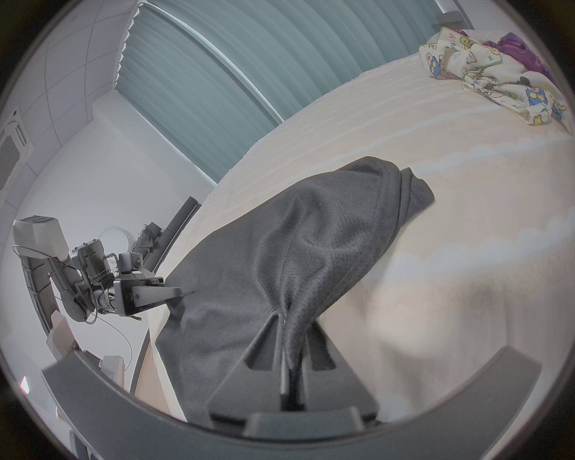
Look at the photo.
[request] Relative to the camera, is the surface at (334, 327) farther off than the surface at (306, 163)?
[reply] No
[request] Relative to the camera, is the surface at (395, 299) farther off than the surface at (269, 101)?
[reply] No
[request] Relative to the camera, is the surface at (379, 232) farther off than the surface at (329, 138)?
[reply] No
[request] Need depth of the surface at (398, 279) from the camera.
[reply] 0.072 m
[request] Roughly how far is the surface at (269, 101) from the surface at (329, 138) in the actual scene?
[reply] 1.434 m
